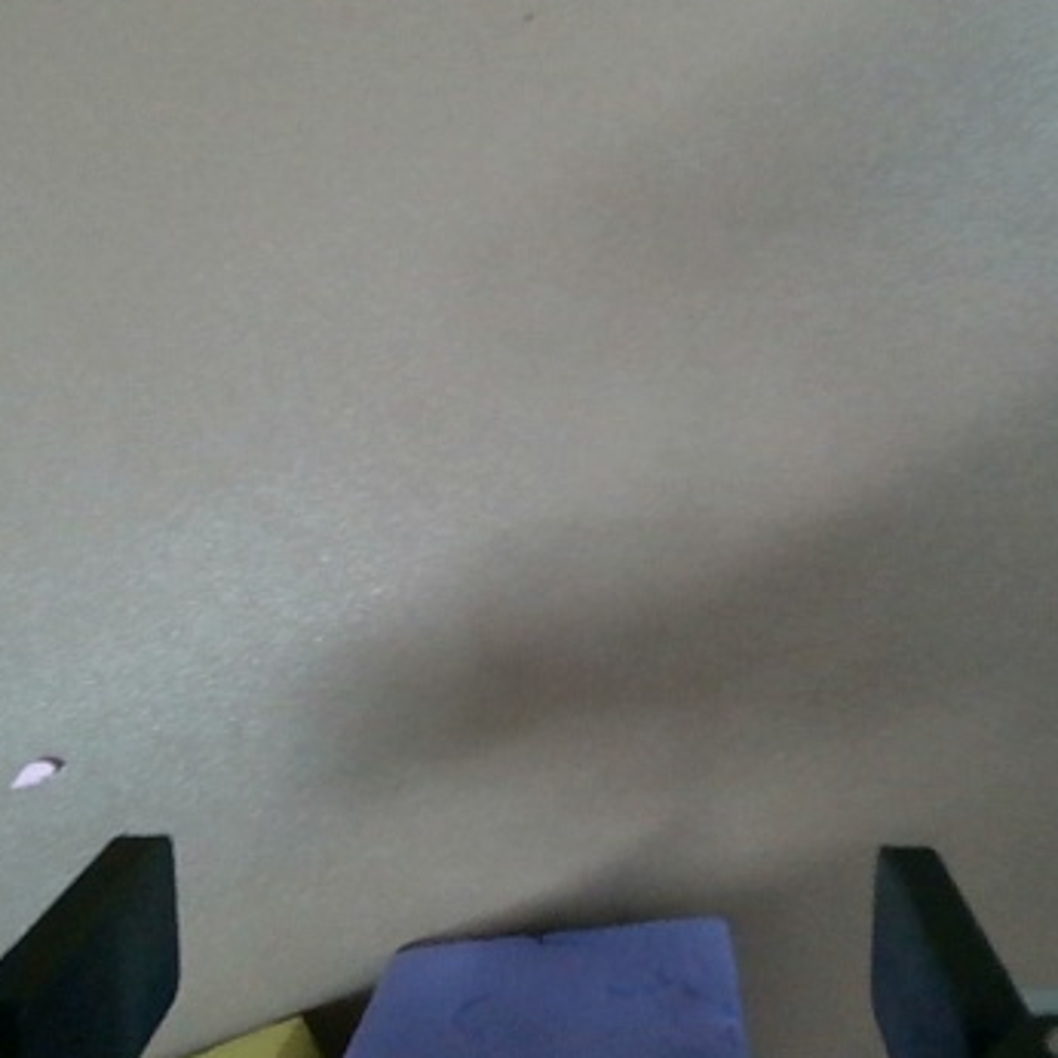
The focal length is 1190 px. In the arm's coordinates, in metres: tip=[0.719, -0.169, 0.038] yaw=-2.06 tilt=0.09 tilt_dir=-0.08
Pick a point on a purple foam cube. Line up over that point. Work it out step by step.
Purple foam cube: at (532, 1056)
Where the gripper would land: (551, 814)
Gap right in the picture ≈ 0.000 m
Gap up in the picture ≈ -0.023 m
Picture right, in the arm's axes = (cos(yaw), sin(yaw)) = (cos(-2.06), sin(-2.06)) = (-0.470, -0.883)
Picture up, in the arm's axes = (-sin(yaw), cos(yaw)) = (0.883, -0.470)
Move = gap right × picture right + gap up × picture up = 0.000 × (-0.470, -0.883) + (-0.023) × (0.883, -0.470) = (-0.020, 0.011) m
Goal = tip + move = (0.719, -0.169) + (-0.020, 0.011) = (0.699, -0.158) m
Length of the move = √((-0.020)² + 0.011²) = 0.023 m
Lined up before moving (within 0.02 m)? 0.023 ≥ 0.02, so no
